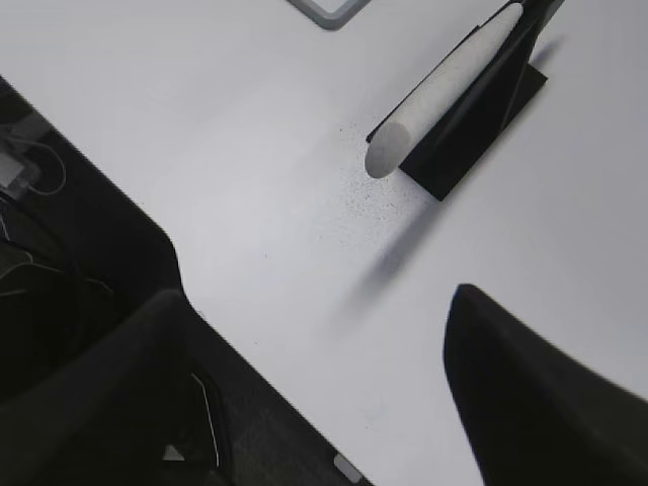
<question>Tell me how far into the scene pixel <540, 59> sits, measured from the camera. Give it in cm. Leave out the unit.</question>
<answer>43.9</answer>
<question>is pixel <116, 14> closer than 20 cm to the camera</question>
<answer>no</answer>
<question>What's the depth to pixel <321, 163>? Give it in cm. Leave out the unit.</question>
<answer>38.2</answer>
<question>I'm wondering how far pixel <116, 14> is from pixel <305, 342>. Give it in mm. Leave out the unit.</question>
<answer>302</answer>
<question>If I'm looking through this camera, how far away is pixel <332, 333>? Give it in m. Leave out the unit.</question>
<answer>0.338</answer>
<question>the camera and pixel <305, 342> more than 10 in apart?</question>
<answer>yes</answer>
